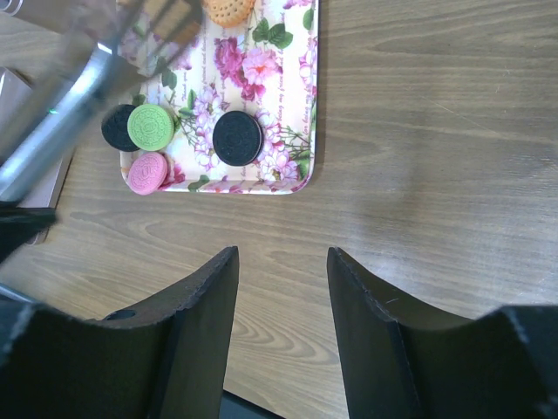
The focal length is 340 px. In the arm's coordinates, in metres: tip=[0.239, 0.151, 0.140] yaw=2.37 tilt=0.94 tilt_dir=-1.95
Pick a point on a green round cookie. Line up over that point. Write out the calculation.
Green round cookie: pixel (150, 122)
Spot straight below the gripper: (358, 226)
Offset right in the image ≈ -0.194 m
Offset up in the image ≈ 0.095 m
Image right, in the arm's axes = (cos(yaw), sin(yaw)) = (cos(2.37), sin(2.37)) = (-0.717, 0.697)
Image up, in the arm's axes = (-sin(yaw), cos(yaw)) = (-0.697, -0.717)
Move = offset right · image right + offset up · image up = -0.194 · (-0.717, 0.697) + 0.095 · (-0.697, -0.717) = (0.073, -0.203) m
Target = tip + move = (0.239, 0.151) + (0.073, -0.203) = (0.312, -0.052) m
Length of the move = √(0.073² + (-0.203)²) = 0.216 m
Lined up before moving (within 0.02 m)? 0.216 ≥ 0.02, so no
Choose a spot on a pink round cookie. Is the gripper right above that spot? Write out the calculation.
Pink round cookie: pixel (148, 170)
Spot straight below the gripper: (358, 226)
Offset right in the image ≈ -0.200 m
Offset up in the image ≈ 0.049 m
Image right, in the arm's axes = (cos(yaw), sin(yaw)) = (cos(2.37), sin(2.37)) = (-0.717, 0.697)
Image up, in the arm's axes = (-sin(yaw), cos(yaw)) = (-0.697, -0.717)
Move = offset right · image right + offset up · image up = -0.200 · (-0.717, 0.697) + 0.049 · (-0.697, -0.717) = (0.109, -0.175) m
Target = tip + move = (0.239, 0.151) + (0.109, -0.175) = (0.348, -0.024) m
Length of the move = √(0.109² + (-0.175)²) = 0.206 m
Lined up (within 0.02 m)? 0.206 ≥ 0.02, so no
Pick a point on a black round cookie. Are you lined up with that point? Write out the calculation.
Black round cookie: pixel (237, 133)
Spot straight below the gripper: (358, 226)
Offset right in the image ≈ -0.097 m
Offset up in the image ≈ 0.076 m
Image right, in the arm's axes = (cos(yaw), sin(yaw)) = (cos(2.37), sin(2.37)) = (-0.717, 0.697)
Image up, in the arm's axes = (-sin(yaw), cos(yaw)) = (-0.697, -0.717)
Move = offset right · image right + offset up · image up = -0.097 · (-0.717, 0.697) + 0.076 · (-0.697, -0.717) = (0.017, -0.122) m
Target = tip + move = (0.239, 0.151) + (0.017, -0.122) = (0.256, 0.029) m
Length of the move = √(0.017² + (-0.122)²) = 0.123 m
Lined up (within 0.02 m)? 0.123 ≥ 0.02, so no
